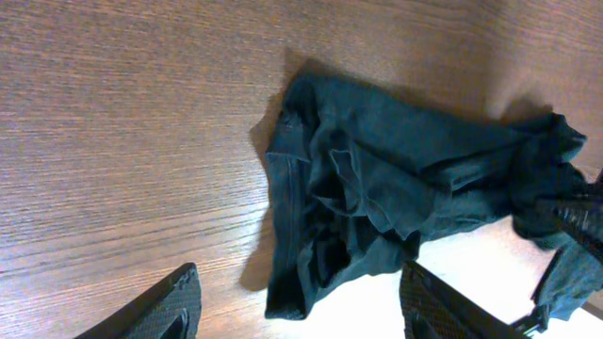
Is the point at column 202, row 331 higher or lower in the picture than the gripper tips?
lower

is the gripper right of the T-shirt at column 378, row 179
no

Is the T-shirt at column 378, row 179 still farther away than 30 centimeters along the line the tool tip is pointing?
no

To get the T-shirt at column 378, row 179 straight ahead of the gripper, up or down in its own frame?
down

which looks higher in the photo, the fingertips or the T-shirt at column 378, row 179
the T-shirt at column 378, row 179

